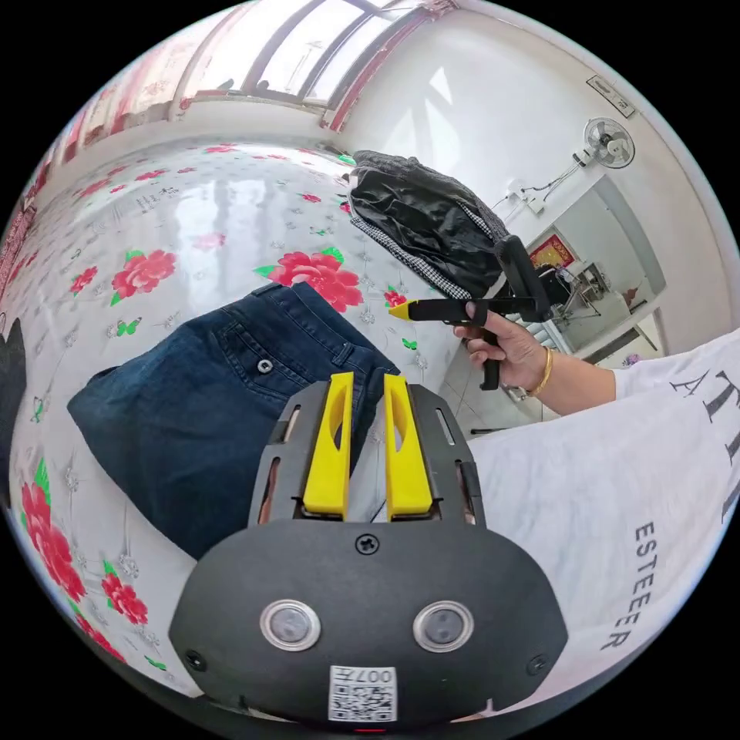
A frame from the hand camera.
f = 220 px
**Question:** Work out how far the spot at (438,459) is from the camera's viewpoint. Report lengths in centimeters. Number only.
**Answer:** 7.5

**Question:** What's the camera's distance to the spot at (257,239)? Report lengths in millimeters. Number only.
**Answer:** 443

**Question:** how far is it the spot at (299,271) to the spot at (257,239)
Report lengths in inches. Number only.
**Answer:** 6.4

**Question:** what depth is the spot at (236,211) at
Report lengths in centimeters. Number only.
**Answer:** 45.8

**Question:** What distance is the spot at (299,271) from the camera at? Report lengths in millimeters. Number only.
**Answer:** 453

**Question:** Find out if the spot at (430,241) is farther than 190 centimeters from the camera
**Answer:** no

